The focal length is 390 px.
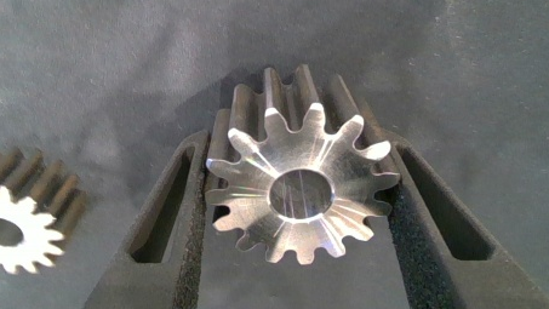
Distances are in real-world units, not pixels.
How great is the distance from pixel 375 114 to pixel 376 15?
3.4 centimetres

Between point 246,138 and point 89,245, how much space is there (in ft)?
0.37

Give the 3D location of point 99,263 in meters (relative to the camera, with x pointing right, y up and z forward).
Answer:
(-0.080, -0.050, 0.174)

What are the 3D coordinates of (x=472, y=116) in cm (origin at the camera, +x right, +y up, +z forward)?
(7.1, 1.3, 14.5)

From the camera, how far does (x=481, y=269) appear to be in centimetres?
7.5

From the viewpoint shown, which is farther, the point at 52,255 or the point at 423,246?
the point at 52,255

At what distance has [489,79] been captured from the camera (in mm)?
138

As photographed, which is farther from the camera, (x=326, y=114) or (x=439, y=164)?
(x=439, y=164)

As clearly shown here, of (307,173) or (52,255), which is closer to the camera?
(307,173)

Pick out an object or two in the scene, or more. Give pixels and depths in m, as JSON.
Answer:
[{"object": "gear", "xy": [299, 199], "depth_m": 0.107}]

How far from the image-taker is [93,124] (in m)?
0.14

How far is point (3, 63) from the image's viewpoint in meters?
0.12

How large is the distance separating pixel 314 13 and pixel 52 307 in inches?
7.20

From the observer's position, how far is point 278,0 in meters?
0.12

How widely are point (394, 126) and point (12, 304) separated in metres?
0.20

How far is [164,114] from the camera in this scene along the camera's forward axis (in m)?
0.14

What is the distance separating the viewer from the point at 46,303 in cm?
18.6

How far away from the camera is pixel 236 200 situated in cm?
10.2
